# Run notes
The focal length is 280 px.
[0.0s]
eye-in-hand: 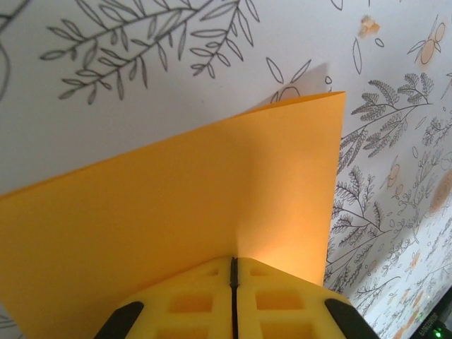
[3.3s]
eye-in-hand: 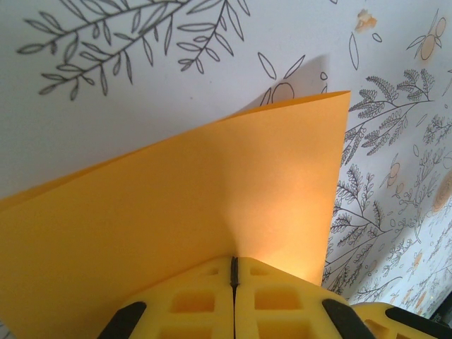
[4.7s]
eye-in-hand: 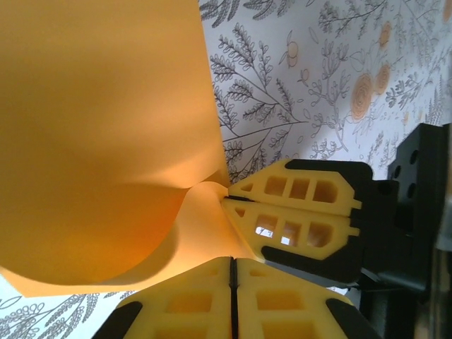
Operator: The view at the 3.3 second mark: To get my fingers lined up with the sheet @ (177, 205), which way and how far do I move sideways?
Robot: 15 millimetres to the left
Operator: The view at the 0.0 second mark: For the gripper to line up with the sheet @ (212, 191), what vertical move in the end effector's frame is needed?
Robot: 33 millimetres up
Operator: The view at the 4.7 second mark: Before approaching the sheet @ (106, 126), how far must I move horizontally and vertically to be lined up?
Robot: 45 millimetres to the left and 43 millimetres up
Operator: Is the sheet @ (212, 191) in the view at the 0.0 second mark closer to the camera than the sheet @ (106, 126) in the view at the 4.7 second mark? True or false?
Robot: True
